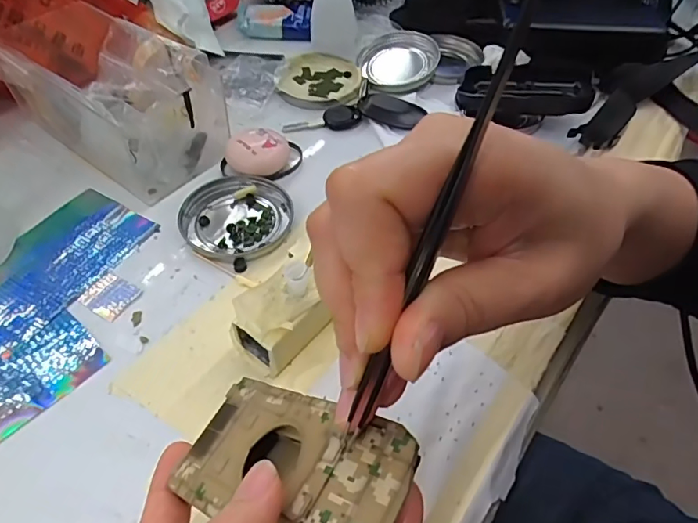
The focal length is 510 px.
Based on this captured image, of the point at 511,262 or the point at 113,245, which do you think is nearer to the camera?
the point at 511,262

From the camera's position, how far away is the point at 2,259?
1.122 ft

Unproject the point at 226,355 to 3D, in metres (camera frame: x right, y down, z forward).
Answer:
(-0.072, 0.056, 0.300)

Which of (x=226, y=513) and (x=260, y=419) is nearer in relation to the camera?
(x=226, y=513)

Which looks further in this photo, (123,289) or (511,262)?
(123,289)

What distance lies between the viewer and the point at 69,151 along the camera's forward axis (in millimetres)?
413

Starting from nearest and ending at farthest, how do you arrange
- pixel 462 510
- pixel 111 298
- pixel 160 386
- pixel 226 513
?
pixel 226 513 < pixel 462 510 < pixel 160 386 < pixel 111 298

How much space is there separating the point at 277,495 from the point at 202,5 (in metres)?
0.509

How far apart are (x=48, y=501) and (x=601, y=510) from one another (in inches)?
15.94

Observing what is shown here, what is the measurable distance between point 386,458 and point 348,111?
0.351 meters

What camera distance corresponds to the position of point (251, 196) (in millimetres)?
381

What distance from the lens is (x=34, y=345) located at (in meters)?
0.302

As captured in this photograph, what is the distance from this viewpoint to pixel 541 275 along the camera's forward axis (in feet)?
0.478

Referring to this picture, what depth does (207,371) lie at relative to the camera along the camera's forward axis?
0.294m

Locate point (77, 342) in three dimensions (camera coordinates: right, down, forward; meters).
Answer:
(-0.163, 0.049, 0.304)

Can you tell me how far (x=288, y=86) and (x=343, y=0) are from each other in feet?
0.332

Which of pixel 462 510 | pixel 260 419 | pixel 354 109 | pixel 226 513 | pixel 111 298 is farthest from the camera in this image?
pixel 354 109

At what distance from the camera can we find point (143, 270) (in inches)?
13.40

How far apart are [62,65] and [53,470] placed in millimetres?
354

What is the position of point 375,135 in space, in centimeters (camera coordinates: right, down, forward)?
(2.3, -10.7, 43.4)

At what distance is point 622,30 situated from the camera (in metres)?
0.472

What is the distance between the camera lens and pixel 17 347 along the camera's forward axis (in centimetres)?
30.0

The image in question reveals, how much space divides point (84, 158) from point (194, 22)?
18.0 cm
